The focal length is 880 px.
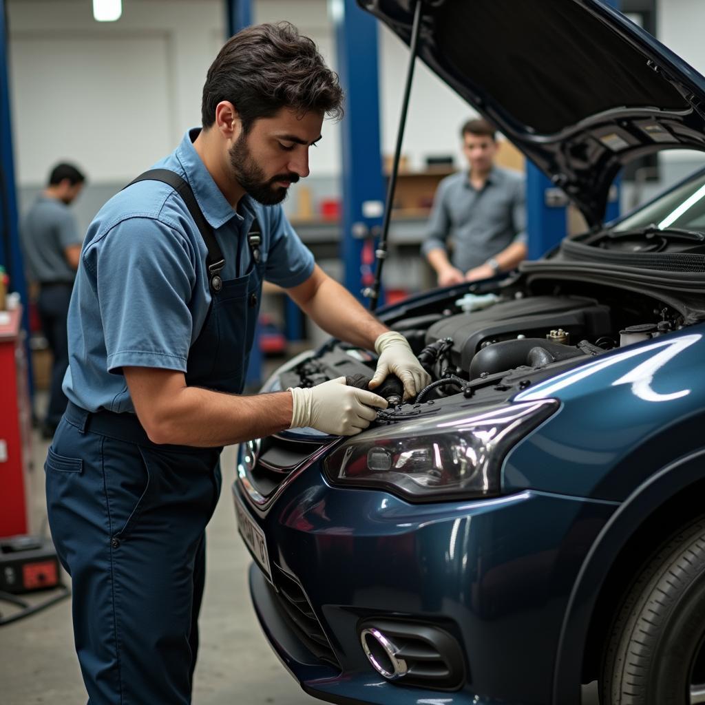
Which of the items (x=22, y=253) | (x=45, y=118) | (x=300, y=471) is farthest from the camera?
(x=45, y=118)

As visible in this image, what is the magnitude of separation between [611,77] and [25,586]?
247cm

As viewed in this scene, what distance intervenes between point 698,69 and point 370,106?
13.3 feet

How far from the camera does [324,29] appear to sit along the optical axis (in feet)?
32.7

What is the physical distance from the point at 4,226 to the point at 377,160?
2.43 m

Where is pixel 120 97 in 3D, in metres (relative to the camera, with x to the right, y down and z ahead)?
(-2.52, -2.77, 9.55)

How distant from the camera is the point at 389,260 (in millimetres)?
9609

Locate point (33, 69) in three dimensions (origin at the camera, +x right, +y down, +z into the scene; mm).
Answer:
(-3373, -2987, 9305)

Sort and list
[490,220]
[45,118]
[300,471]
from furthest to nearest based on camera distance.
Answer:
1. [45,118]
2. [490,220]
3. [300,471]

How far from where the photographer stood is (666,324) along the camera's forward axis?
5.51ft

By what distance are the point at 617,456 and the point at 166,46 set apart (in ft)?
30.3

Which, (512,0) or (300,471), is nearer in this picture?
(300,471)

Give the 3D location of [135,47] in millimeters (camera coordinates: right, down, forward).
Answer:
(-2354, -3301, 9539)

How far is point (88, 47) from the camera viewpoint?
30.9 feet

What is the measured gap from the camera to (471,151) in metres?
4.58

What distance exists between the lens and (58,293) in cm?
579

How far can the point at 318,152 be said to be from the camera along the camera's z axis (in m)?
10.0

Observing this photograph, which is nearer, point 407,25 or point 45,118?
point 407,25

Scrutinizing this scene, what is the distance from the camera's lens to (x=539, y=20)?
6.73ft

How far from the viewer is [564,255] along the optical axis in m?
2.34

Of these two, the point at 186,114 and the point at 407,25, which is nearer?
the point at 407,25

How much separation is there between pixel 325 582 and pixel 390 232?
772 centimetres

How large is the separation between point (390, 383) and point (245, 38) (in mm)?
746
